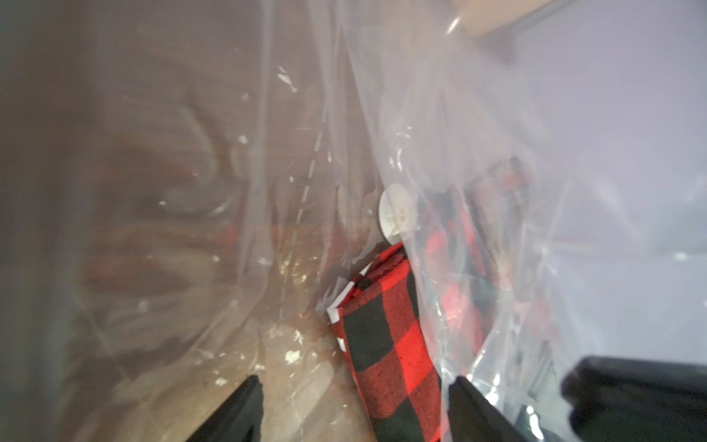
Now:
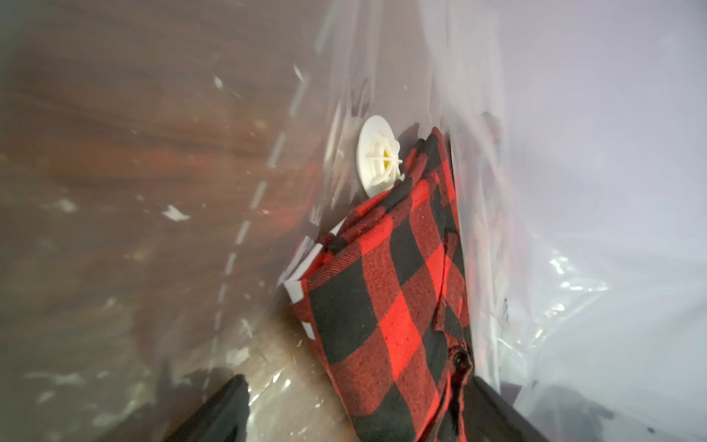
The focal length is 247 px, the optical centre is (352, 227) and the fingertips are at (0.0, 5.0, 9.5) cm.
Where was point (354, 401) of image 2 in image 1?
[373, 404]
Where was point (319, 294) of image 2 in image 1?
[350, 319]
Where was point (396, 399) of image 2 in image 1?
[408, 410]
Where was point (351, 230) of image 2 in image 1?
[375, 271]
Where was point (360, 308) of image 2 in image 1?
[380, 331]
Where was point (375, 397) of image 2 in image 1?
[390, 404]
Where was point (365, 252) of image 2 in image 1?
[385, 289]
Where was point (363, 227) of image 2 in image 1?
[384, 269]
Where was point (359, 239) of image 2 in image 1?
[381, 279]
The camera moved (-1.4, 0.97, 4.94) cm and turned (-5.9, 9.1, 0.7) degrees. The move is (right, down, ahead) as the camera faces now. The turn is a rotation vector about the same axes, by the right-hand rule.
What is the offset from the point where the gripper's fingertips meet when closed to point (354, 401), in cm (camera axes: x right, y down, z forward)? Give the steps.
Match in image 1: (373, 404)
Lens distortion: small, but non-square pixels can throw off triangulation
Estimated depth ≈ 13.0 cm
Right of the camera ≈ 0.1 cm
Down from the camera ≈ 8.6 cm
From the fingertips = (right, down, depth) - fingertips = (0.1, 8.6, 13.0) - (0.0, 5.0, 9.5) = (0.1, 3.6, 3.5) cm
Between the fingers? no
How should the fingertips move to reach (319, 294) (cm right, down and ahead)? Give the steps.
Match in image 1: (350, 319)
Lens distortion: small
With the camera's turn undone = (350, 319) rotated by (5.9, -9.1, -0.7) degrees = (312, 292)
Shift in x = 312 - 319 = -7 px, too small to triangulate
Estimated depth ≈ 11.5 cm
Right of the camera ≈ -1.5 cm
Down from the camera ≈ 2.9 cm
From the fingertips = (right, down, depth) - fingertips = (-1.5, 2.9, 11.5) - (0.0, 5.0, 9.5) = (-1.5, -2.1, 2.0) cm
Between the fingers? no
